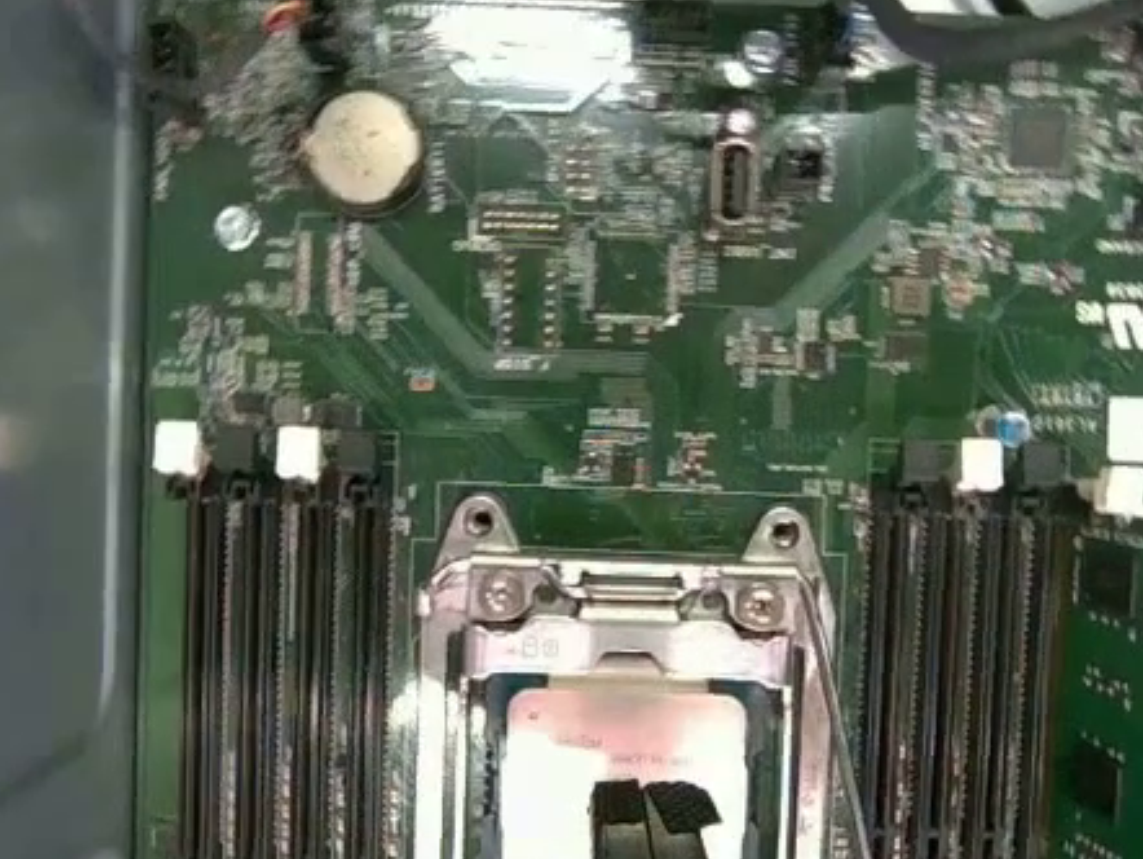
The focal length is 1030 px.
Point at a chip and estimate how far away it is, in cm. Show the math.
Pixel: (1040, 128)
Edge pixels: (1040, 107), (1040, 172)
Size in pixels = 172 − 107 = 65 px
Actual size ≈ 1.2 cm
Distance = focal length × actual size ÷ size in pixels = 1030 × 1.2 ÷ 65 = 19.0 cm
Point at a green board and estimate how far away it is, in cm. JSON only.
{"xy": [1082, 249], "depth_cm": 18.8}
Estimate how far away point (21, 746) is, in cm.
15.5
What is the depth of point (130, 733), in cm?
18.8
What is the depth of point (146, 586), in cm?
18.7
